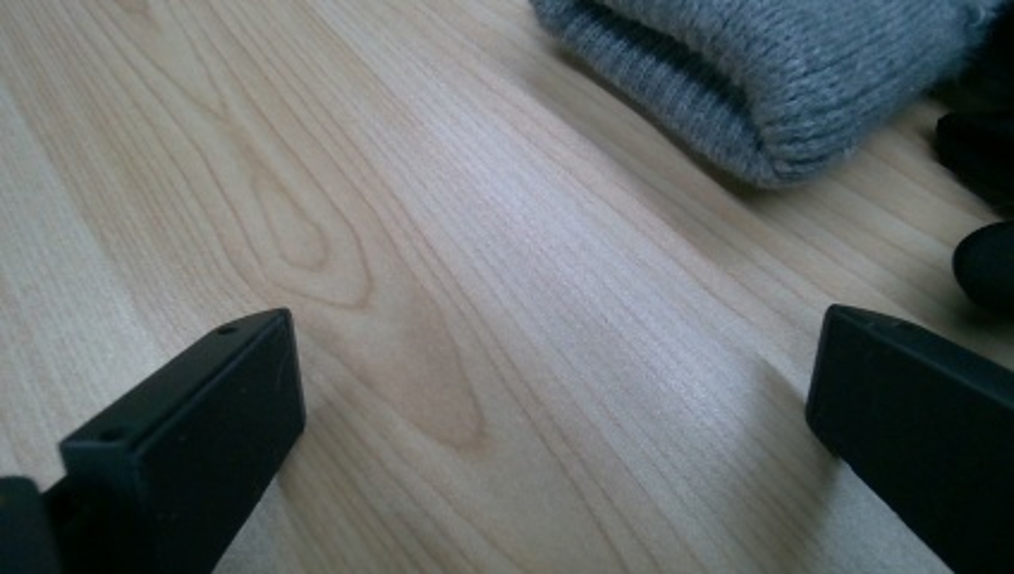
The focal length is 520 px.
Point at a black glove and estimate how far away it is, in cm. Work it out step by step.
Position in the image: (986, 257)
Edges: (982, 228), (982, 304)
Apparent span = 304 - 228 = 76 px
True span ≈ 1.4 cm
Depth = focal length × true span / apparent span = 520 × 1.4 / 76 = 9.6 cm
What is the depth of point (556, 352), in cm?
10.2
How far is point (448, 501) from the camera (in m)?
0.089
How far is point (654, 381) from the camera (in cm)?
9.9
